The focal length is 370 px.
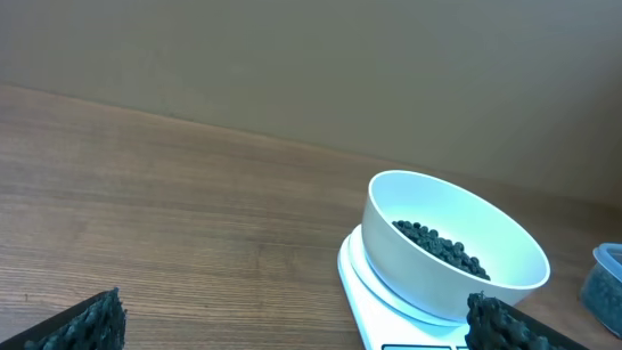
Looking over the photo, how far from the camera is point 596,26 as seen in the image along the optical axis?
0.630 meters

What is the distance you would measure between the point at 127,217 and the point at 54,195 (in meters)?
0.072

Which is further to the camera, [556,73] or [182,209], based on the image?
[556,73]

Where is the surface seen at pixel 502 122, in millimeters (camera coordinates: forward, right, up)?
(697, 359, 98)

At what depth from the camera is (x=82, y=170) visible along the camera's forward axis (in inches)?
15.68

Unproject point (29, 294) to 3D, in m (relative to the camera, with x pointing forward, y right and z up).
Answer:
(0.257, -0.202, -0.086)

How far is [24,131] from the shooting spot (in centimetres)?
42.6

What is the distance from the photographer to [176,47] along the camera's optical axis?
53.1cm

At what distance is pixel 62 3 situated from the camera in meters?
0.478

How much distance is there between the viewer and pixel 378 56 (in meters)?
0.592

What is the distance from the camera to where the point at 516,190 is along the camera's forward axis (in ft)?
2.515

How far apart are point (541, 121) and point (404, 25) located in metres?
0.351

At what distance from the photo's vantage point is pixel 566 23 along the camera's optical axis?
618mm

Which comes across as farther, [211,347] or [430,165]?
[430,165]

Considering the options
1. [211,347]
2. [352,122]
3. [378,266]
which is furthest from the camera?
[352,122]

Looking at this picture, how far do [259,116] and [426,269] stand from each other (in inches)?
16.21

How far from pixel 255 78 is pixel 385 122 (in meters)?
0.237

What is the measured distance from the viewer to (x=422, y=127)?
672 mm

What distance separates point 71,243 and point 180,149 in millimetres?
214

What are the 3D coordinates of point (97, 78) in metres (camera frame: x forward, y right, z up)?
(0.531, -0.310, 0.141)

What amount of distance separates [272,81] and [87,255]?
14.75 inches

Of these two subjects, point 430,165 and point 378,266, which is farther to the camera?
point 430,165

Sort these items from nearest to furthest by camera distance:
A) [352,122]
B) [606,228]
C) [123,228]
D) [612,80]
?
[123,228], [352,122], [612,80], [606,228]
